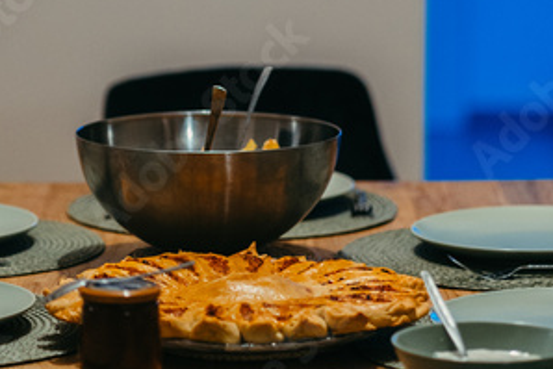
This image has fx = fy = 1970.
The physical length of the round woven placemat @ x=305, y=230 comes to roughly 0.38 metres.
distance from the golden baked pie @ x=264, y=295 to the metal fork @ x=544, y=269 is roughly 0.39 metres
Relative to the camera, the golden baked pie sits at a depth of 1.74 metres.
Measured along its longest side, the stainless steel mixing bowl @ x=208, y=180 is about 0.25 metres.
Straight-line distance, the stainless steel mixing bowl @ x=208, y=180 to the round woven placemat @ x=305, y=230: 0.27 metres.
